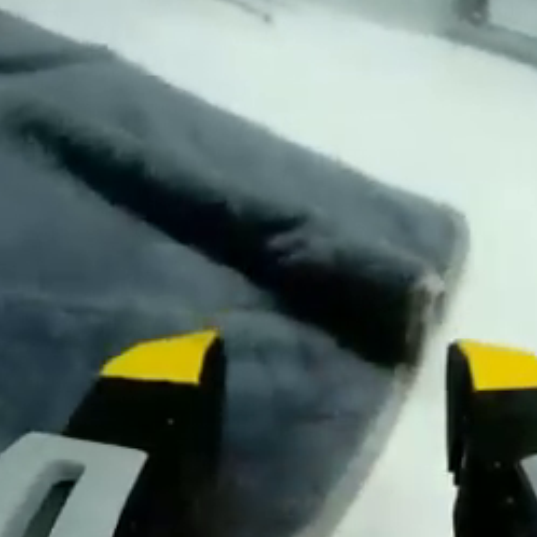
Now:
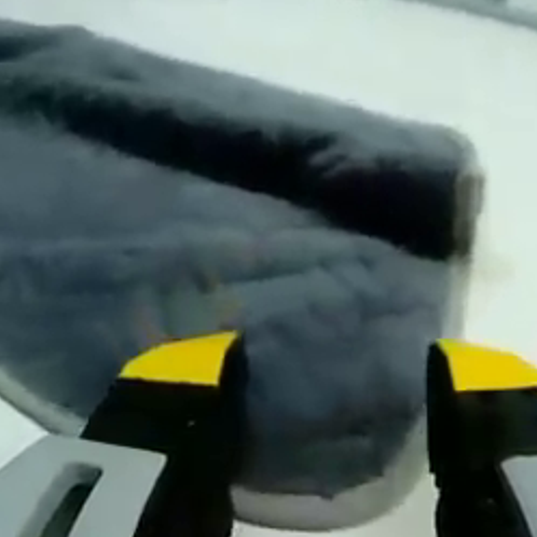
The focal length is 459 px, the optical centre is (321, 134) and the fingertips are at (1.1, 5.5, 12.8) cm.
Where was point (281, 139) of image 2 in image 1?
[244, 214]
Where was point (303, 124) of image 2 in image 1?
[269, 200]
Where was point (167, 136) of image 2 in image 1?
[140, 193]
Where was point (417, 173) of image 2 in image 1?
[372, 273]
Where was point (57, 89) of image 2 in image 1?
[51, 122]
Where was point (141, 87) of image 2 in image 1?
[134, 132]
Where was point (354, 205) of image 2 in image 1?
[306, 295]
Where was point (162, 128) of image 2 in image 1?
[137, 183]
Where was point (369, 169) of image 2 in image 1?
[325, 262]
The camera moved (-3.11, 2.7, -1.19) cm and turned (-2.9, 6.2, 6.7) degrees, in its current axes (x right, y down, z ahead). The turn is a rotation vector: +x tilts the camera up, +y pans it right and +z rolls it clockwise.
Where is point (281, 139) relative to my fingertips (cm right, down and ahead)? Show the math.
Same point in image 1: (244, 214)
Lens distortion: small
Without the rotation = (244, 214) rotated by (2.9, -6.2, -6.7) degrees = (202, 203)
Disparity in x = 202 - 281 = -79 px
Pixels from centre = 202 - 321 = -119 px
Depth = (focal length * move right - pixels from centre * move ahead) / disparity = (459 * (-3.11) - (-119) * (-1.19)) / (-79) = (-1427.49 - 141.61) / (-79) = -1569.1 / (-79) = 19.9 cm
Right of the camera = (x - centre x) * depth / focal length = (281 - 321) * 19.9 / 459 = -1.7 cm
Down from the camera = (y - centre y) * depth / focal length = (139 - 134) * 19.9 / 459 = 0.2 cm
Offset = (right, down, depth) - fingertips = (-1.7, 0.2, 19.9) - (1.1, 5.5, 12.8) = (-2.8, -5.3, 7.1) cm
If I closed now, would that point be between the fingertips? no
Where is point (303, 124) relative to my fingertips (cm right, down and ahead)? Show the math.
Same point in image 1: (269, 200)
Lens distortion: small
Without the rotation = (269, 200) rotated by (2.9, -6.2, -6.7) degrees = (225, 186)
Disparity in x = 225 - 303 = -78 px
Pixels from centre = 225 - 321 = -96 px
Depth = (focal length * move right - pixels from centre * move ahead) / disparity = (459 * (-3.11) - (-96) * (-1.19)) / (-78) = (-1427.49 - 114.24) / (-78) = -1541.73 / (-78) = 19.8 cm
Right of the camera = (x - centre x) * depth / focal length = (303 - 321) * 19.8 / 459 = -0.8 cm
Down from the camera = (y - centre y) * depth / focal length = (124 - 134) * 19.8 / 459 = -0.4 cm
Offset = (right, down, depth) - fingertips = (-0.8, -0.4, 19.8) - (1.1, 5.5, 12.8) = (-1.9, -5.9, 7.0) cm
If I closed now, would that point be between the fingertips? no
